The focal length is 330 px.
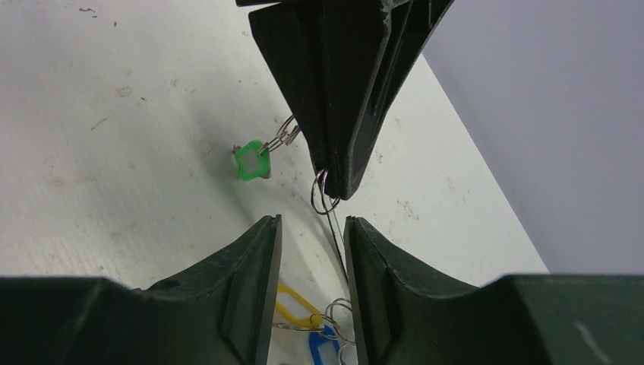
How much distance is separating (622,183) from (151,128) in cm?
69.0

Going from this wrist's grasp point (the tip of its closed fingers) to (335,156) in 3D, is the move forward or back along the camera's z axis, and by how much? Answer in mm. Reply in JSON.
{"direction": "back", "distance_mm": 18}

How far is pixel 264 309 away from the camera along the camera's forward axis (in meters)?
0.109

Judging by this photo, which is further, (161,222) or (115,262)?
(161,222)

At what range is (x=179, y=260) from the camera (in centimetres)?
18.2

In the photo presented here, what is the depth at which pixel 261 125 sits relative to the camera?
0.887 feet

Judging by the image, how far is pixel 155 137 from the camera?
0.204 metres

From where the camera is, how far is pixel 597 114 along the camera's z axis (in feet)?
1.761

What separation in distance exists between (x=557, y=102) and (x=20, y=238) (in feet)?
2.331

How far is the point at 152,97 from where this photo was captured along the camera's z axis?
0.215 meters

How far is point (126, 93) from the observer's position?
0.669 ft

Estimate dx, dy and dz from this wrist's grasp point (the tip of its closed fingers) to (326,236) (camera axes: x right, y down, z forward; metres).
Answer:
(0.008, 0.025, 0.115)

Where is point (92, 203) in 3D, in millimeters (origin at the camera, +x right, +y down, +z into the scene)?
(-116, 11, 166)

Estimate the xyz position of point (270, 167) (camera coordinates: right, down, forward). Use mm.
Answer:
(-37, -11, 250)

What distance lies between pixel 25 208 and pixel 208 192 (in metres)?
0.090

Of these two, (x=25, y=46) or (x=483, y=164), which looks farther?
(x=483, y=164)

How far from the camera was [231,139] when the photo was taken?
0.799ft

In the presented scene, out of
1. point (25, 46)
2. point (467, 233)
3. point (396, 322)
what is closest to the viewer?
point (396, 322)

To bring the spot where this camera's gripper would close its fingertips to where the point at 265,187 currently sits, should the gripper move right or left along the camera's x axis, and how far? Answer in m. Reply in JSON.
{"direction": "left", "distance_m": 0.037}

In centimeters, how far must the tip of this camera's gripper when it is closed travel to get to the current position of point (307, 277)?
9.9

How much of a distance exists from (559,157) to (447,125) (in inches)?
8.37

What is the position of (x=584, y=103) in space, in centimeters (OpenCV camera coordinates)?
(44.4, -13.2, 54.5)

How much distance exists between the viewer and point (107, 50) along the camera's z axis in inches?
8.20

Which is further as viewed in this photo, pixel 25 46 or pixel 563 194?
pixel 563 194

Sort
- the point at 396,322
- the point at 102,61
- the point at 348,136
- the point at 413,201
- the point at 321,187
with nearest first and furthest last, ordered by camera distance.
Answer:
the point at 396,322 → the point at 348,136 → the point at 321,187 → the point at 102,61 → the point at 413,201

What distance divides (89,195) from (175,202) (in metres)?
0.043

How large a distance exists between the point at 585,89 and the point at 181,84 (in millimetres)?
625
